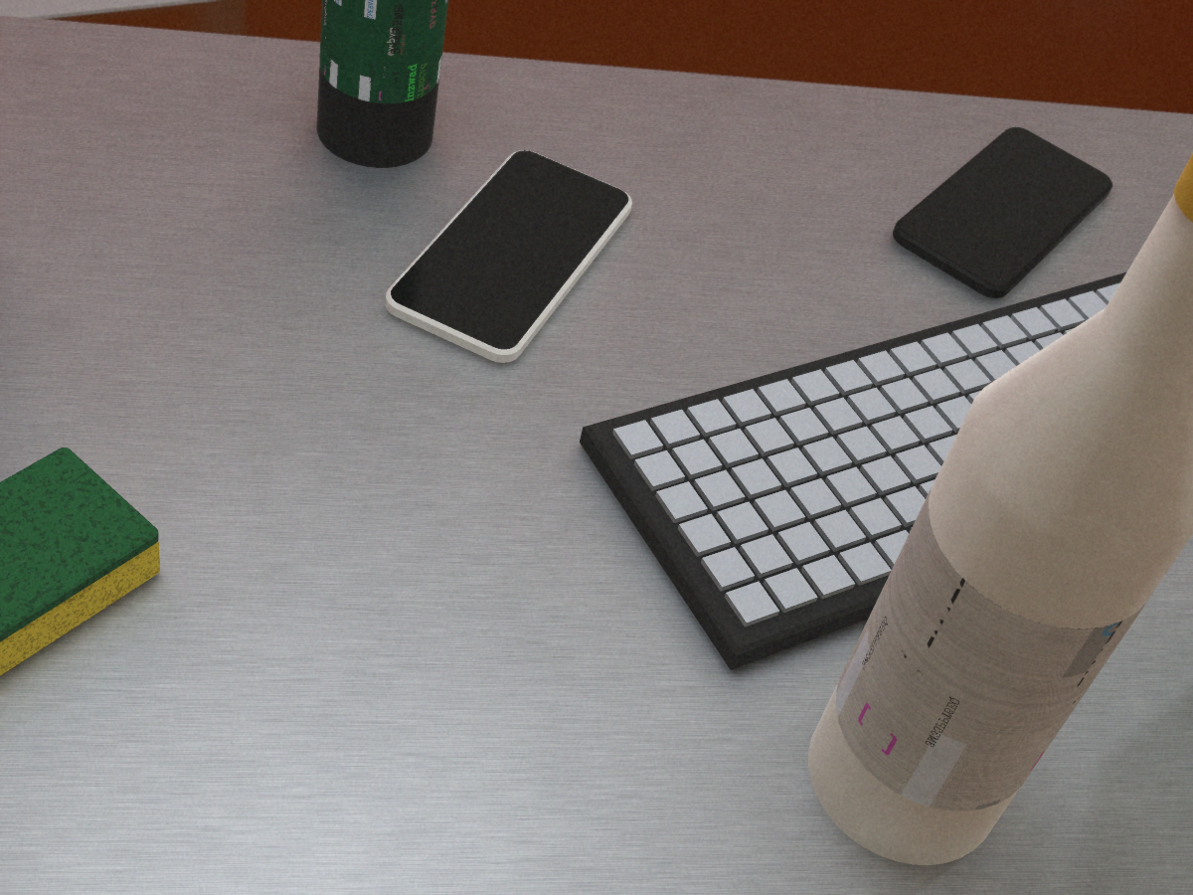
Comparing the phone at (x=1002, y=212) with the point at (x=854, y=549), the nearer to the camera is the point at (x=854, y=549).
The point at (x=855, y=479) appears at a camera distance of 71.1 centimetres.
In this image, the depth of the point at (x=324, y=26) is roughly 78.6 centimetres.
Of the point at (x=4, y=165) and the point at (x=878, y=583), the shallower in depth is the point at (x=878, y=583).
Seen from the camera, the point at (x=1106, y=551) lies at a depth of 47.0 centimetres.
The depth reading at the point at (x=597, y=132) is 87.7 centimetres.
